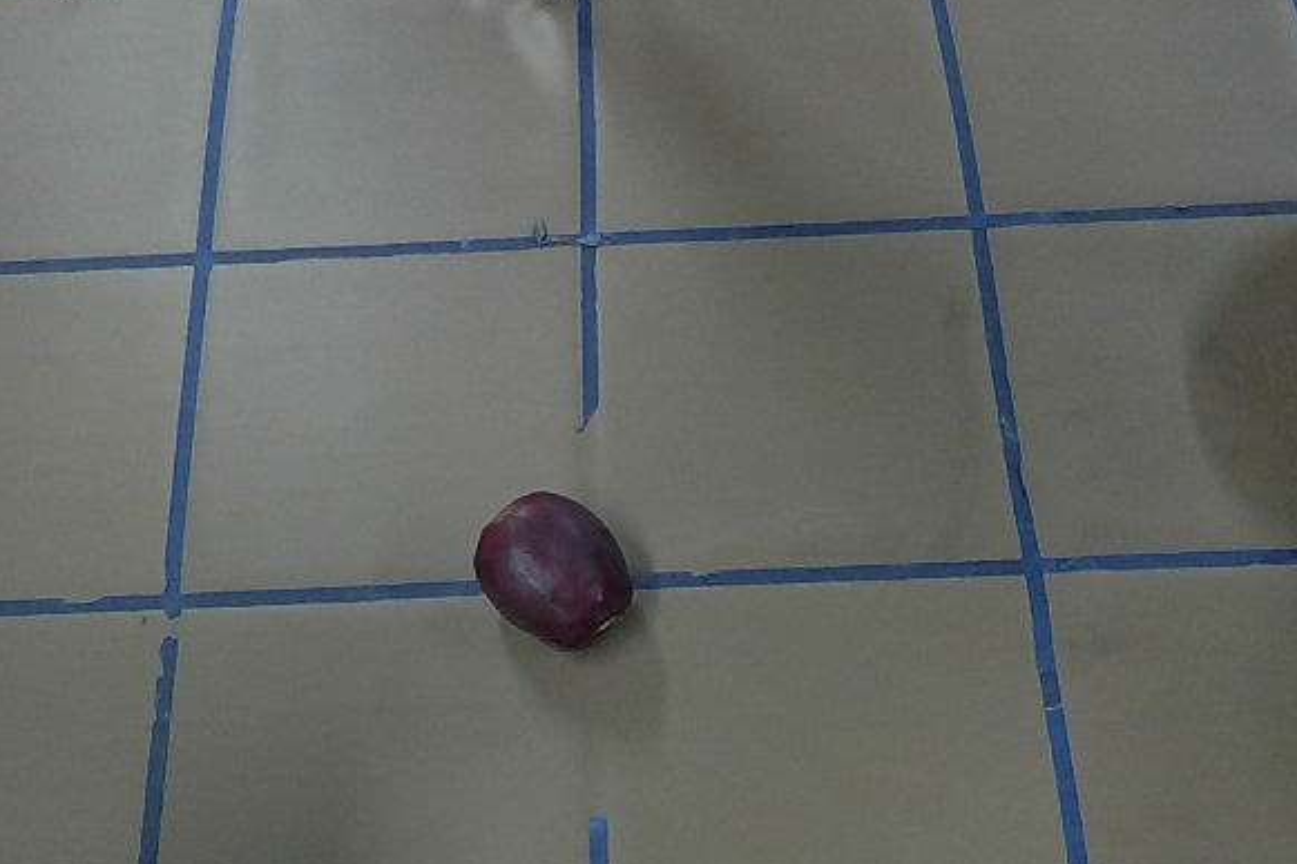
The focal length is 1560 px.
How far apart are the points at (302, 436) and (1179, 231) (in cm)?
55.0
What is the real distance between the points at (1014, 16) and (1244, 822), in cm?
55.8
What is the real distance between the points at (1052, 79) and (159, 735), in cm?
69.8
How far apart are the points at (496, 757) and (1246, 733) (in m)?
0.40
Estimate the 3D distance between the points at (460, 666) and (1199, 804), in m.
0.40
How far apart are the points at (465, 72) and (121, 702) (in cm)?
48.1
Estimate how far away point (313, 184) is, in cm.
101.1
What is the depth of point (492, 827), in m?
0.83
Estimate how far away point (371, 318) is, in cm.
96.8
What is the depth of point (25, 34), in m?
1.09
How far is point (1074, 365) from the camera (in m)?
0.93
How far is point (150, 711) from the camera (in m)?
0.87
